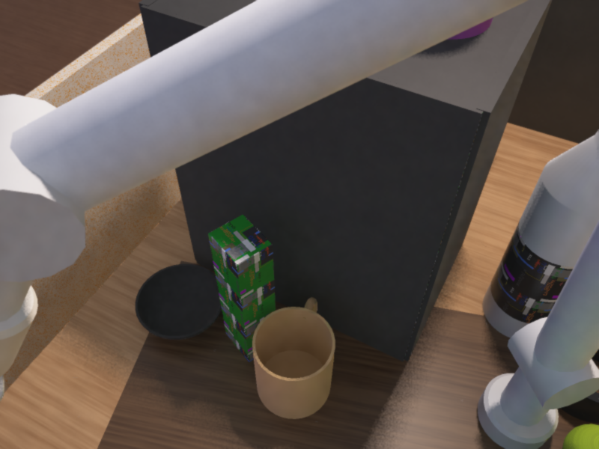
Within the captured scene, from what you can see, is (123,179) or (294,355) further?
(294,355)

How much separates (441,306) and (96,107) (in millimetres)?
590

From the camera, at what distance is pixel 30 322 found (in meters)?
0.30

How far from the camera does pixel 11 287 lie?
0.27 meters

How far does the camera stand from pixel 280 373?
2.161 feet

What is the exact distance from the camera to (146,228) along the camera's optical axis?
1025mm

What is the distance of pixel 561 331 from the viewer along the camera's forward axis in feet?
1.50

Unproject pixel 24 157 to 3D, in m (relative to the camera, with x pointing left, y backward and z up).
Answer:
(0.117, -0.235, 0.028)

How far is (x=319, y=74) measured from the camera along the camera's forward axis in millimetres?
213

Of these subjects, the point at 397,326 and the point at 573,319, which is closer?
the point at 573,319

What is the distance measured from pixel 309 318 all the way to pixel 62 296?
465 mm

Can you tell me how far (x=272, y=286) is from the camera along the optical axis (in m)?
0.59

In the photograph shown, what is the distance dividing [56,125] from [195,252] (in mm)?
526

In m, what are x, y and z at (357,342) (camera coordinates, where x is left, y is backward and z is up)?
(-0.072, -0.691, -0.147)

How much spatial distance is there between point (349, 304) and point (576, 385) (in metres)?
0.25

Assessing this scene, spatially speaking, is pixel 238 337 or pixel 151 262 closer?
pixel 238 337

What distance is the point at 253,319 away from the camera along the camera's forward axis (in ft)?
2.00
